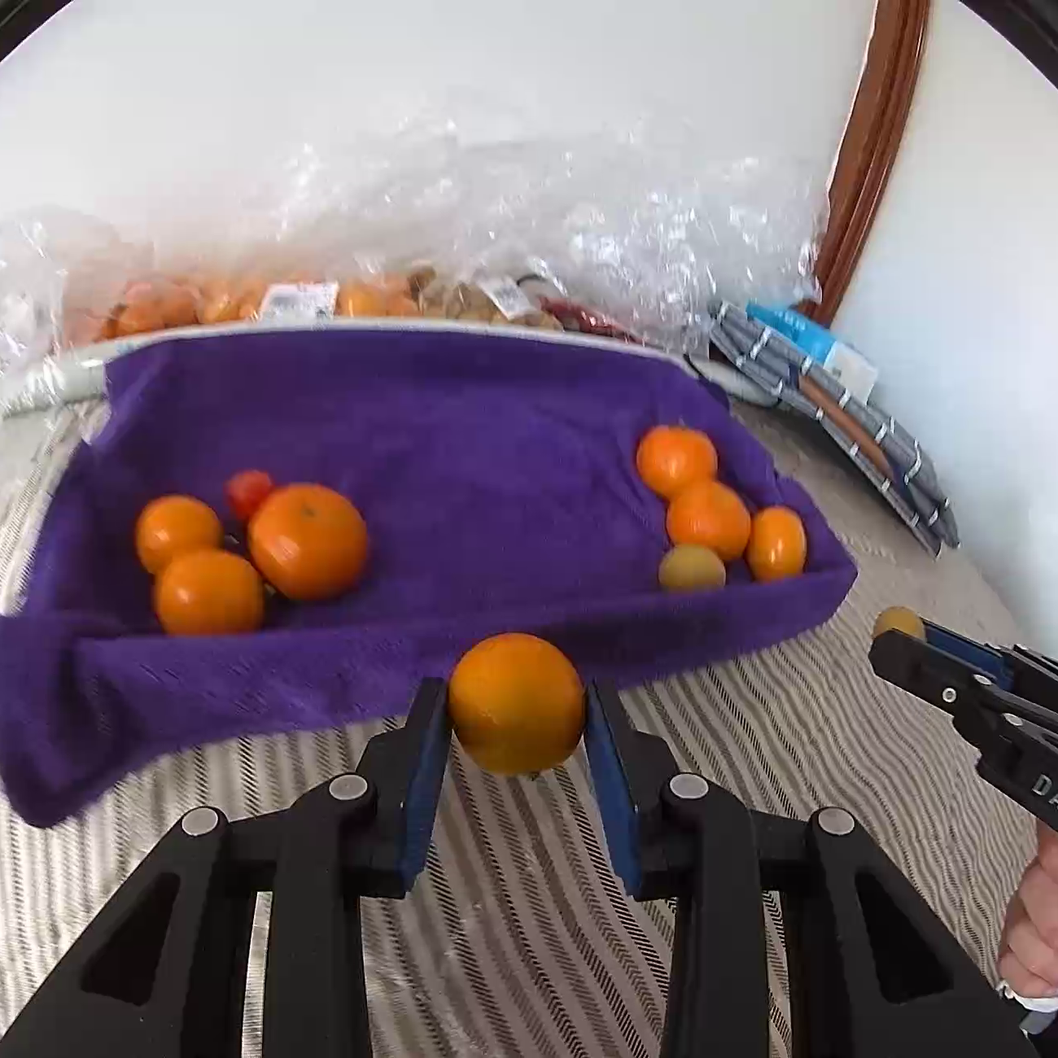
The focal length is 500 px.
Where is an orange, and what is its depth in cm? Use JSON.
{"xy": [513, 692], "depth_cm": 10.5}
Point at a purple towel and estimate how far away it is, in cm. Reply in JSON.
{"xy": [481, 453], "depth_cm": 24.3}
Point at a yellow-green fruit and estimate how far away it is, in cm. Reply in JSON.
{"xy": [688, 567], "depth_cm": 19.5}
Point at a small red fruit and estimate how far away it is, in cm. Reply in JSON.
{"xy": [250, 487], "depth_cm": 17.0}
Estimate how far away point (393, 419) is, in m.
0.25
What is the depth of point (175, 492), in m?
0.18
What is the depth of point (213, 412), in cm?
21.3
